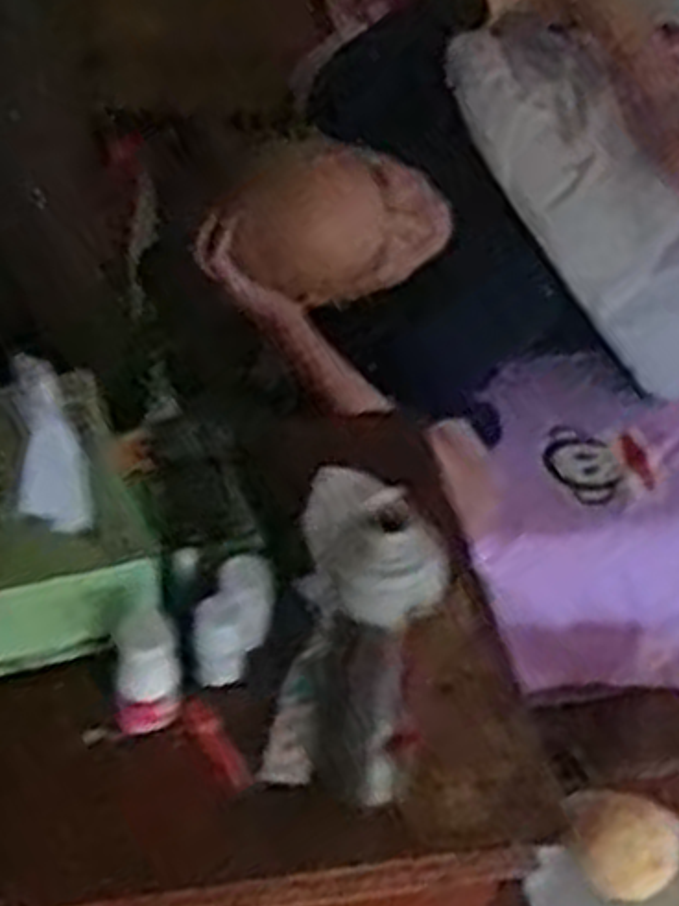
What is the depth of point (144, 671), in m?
0.91
